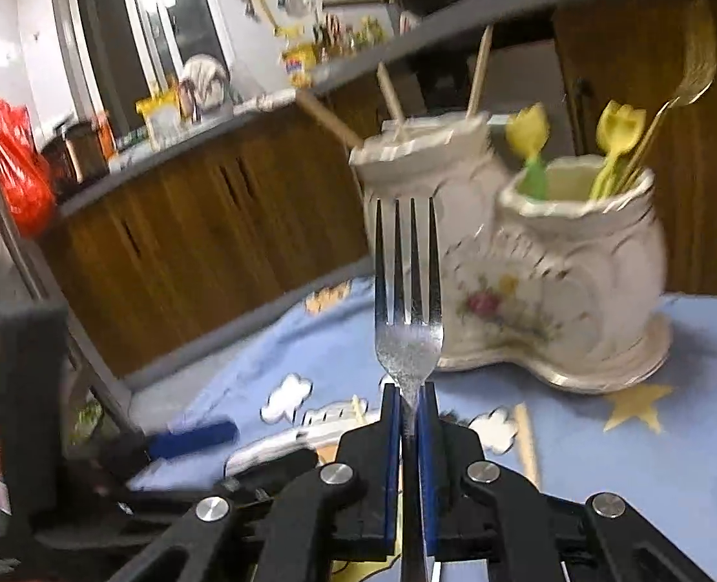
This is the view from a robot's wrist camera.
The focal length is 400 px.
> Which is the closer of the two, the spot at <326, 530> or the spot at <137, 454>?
The spot at <326, 530>.
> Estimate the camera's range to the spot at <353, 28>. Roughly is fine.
About 5 feet.
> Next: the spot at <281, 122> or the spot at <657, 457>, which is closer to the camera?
The spot at <657, 457>.
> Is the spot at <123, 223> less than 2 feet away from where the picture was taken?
No.
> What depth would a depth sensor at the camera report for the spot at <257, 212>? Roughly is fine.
About 4 feet.
